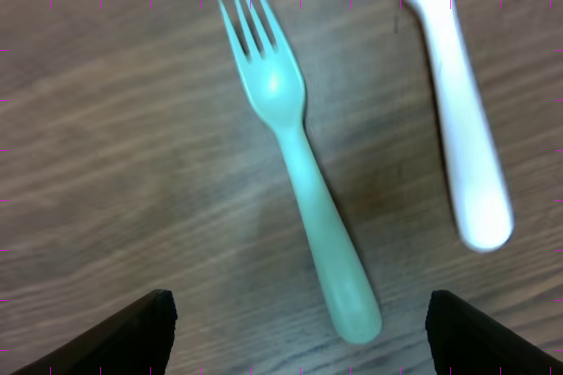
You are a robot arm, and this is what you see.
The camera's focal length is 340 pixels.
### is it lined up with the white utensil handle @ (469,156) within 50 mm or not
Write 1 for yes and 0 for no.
0

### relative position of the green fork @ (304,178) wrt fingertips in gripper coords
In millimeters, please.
It's 4 mm to the right, 12 mm up and 65 mm forward.

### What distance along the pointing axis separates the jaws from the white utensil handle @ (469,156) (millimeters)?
Still 62 mm.

